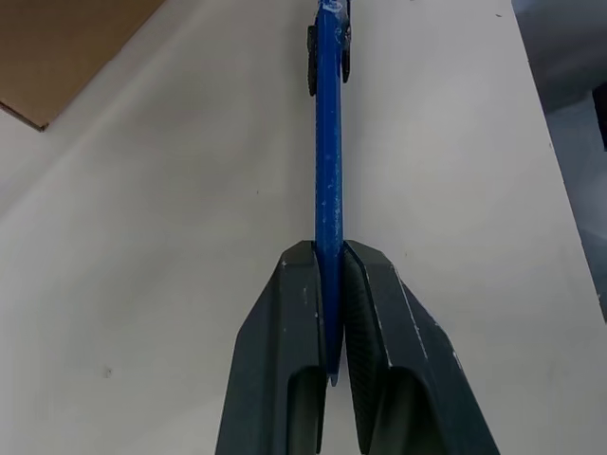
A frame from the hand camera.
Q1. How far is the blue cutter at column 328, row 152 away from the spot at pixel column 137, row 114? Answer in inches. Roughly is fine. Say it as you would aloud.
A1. three inches

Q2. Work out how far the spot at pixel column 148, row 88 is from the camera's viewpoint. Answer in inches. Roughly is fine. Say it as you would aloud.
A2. five inches

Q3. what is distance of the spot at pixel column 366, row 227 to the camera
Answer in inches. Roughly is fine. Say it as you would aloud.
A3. four inches

